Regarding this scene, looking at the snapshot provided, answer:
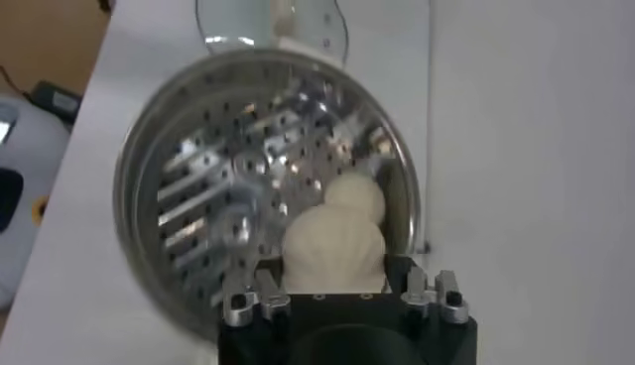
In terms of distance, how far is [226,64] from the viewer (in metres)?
0.319

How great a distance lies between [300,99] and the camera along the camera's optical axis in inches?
15.75

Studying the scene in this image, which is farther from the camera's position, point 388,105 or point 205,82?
point 388,105

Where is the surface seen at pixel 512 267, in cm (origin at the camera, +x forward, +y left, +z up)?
(45.4, -26.9, -11.0)

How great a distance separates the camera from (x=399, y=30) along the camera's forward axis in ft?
2.309

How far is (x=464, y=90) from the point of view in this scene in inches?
23.43

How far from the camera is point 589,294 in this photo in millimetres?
365

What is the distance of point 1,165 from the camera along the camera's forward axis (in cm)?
79.4

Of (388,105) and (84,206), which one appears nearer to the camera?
(84,206)

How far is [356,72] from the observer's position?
63.8 centimetres

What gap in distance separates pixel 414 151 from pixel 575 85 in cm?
27.7

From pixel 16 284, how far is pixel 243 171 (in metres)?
0.819

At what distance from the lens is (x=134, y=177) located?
0.996 ft

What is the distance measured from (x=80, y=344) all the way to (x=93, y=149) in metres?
0.256

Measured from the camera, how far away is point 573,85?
0.417m

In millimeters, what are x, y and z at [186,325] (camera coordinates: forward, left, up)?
(280, 116, -118)

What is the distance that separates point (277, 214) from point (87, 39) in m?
1.252

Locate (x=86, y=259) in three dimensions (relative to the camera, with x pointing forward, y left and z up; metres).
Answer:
(0.425, 0.306, -0.093)

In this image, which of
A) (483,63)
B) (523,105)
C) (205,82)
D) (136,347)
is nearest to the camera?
(205,82)

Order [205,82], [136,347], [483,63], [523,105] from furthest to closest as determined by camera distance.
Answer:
[483,63] > [523,105] > [136,347] > [205,82]

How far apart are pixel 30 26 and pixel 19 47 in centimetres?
8.6

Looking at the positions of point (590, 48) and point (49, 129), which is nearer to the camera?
point (590, 48)

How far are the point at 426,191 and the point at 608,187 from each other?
0.294 metres
